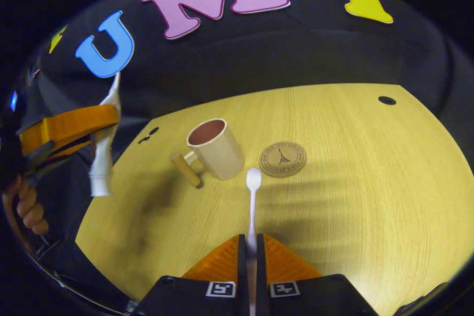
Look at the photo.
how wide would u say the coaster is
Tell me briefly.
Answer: Approximately 89mm.
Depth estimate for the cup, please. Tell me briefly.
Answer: Roughly 265mm from the viewpoint.
